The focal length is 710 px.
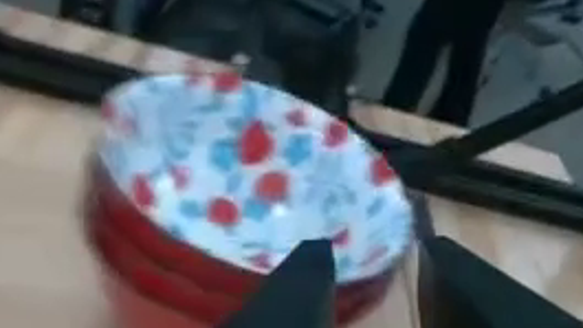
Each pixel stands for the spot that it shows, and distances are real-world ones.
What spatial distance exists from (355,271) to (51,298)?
5.15 inches

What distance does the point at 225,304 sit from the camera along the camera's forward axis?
215mm

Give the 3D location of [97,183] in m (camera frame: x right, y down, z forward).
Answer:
(-0.063, 0.006, 0.235)

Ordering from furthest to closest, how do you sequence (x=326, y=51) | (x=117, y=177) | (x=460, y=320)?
(x=326, y=51) > (x=117, y=177) > (x=460, y=320)

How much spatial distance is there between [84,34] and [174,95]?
0.61m

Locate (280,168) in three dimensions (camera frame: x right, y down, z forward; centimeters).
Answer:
(-0.4, 0.2, 30.9)

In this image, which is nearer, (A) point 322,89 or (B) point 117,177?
(B) point 117,177

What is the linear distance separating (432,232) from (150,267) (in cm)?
49.2

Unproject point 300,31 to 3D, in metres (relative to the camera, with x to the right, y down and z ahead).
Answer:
(0.009, -0.124, 0.666)

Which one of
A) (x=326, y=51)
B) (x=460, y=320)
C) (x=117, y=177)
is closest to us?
(x=460, y=320)

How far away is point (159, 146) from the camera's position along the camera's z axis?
0.950 feet

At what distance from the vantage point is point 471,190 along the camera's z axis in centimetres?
74.2

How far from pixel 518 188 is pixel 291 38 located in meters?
0.30

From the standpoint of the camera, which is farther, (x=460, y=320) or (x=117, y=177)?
(x=117, y=177)

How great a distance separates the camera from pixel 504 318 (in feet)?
0.25

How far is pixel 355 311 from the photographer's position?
0.773 feet

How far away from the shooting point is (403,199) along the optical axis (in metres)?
0.27

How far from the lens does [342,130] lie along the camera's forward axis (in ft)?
1.00

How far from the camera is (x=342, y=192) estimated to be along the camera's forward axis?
29.7 centimetres

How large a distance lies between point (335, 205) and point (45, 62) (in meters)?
0.54

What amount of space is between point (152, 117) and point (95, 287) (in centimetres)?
7.7

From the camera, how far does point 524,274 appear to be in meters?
0.66
